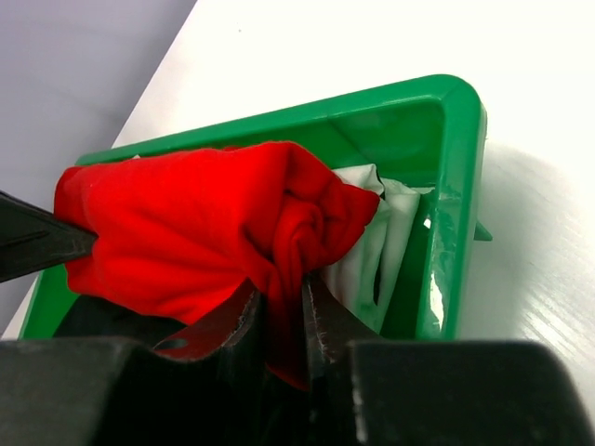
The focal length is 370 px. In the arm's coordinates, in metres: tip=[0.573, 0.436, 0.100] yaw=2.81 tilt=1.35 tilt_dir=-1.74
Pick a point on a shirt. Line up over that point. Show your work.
Shirt: pixel (187, 224)
Where the gripper would land: (286, 273)
Offset right in the image ≈ -0.016 m
Offset up in the image ≈ 0.012 m
Image right, in the arm's axes = (cos(yaw), sin(yaw)) = (cos(2.81), sin(2.81)) = (-0.946, 0.326)
Image up, in the arm's axes = (-sin(yaw), cos(yaw)) = (-0.326, -0.946)
Move = offset right × image right + offset up × image up = -0.016 × (-0.946, 0.326) + 0.012 × (-0.326, -0.946) = (0.011, -0.017) m
Goal = tip + move = (0.573, 0.436) + (0.011, -0.017) = (0.584, 0.419) m
Length of the move = √(0.011² + (-0.017)²) = 0.02025 m
Already lined up (within 0.02 m)? 0.02025 ≥ 0.02, so no
